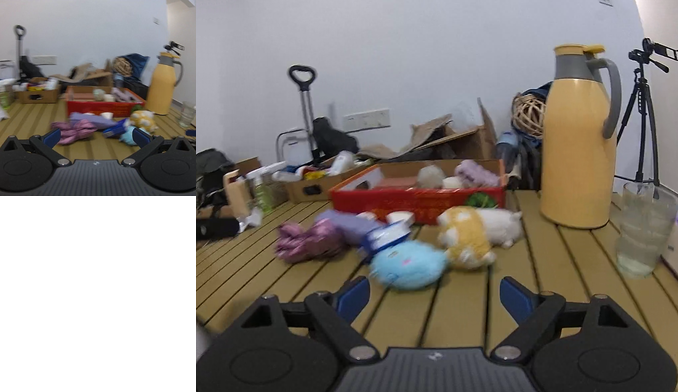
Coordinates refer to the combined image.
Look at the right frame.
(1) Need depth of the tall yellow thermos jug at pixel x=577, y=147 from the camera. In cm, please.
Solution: Approximately 33.7 cm
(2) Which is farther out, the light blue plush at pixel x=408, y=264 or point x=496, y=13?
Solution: Point x=496, y=13
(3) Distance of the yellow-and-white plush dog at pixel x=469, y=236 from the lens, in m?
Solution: Approximately 0.290 m
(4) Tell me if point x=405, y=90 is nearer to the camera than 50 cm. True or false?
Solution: False
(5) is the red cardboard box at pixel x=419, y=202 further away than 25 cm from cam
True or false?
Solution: True
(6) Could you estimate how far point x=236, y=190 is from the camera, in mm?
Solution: Approximately 571 mm
